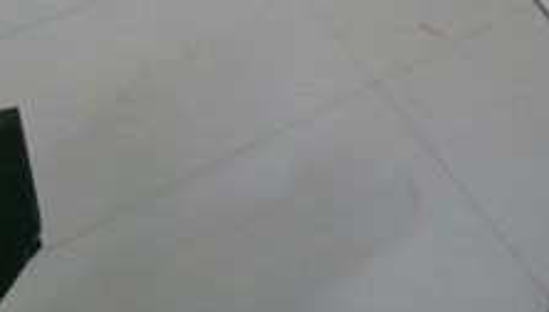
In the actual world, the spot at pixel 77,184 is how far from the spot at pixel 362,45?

13.0 cm

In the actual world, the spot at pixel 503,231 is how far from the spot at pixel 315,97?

8.8 cm

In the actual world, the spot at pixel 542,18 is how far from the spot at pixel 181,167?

18.2 cm

